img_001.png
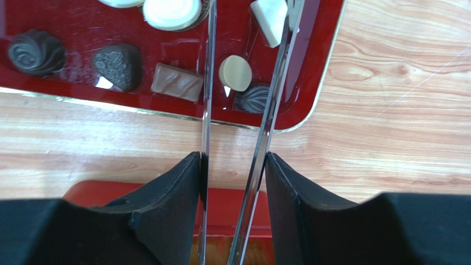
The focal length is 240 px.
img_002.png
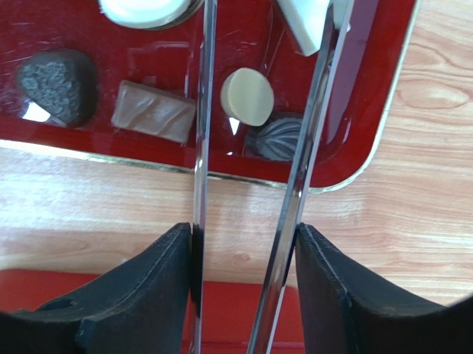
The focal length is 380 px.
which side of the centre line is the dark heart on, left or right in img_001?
left
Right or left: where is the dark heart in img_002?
left
